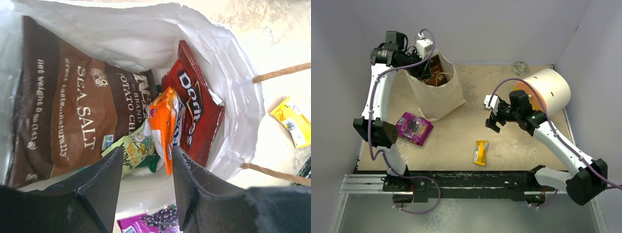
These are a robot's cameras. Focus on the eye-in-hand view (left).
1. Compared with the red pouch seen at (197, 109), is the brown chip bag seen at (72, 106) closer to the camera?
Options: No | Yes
Yes
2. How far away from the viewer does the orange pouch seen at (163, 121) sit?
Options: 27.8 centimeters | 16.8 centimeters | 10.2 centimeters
27.8 centimeters
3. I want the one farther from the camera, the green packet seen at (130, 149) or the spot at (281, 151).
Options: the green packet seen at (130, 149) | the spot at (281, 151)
the spot at (281, 151)
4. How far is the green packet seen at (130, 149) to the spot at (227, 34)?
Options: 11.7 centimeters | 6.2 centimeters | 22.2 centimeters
22.2 centimeters
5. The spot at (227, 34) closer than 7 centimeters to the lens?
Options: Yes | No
No
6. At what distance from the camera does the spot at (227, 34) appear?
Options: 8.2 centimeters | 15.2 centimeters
15.2 centimeters
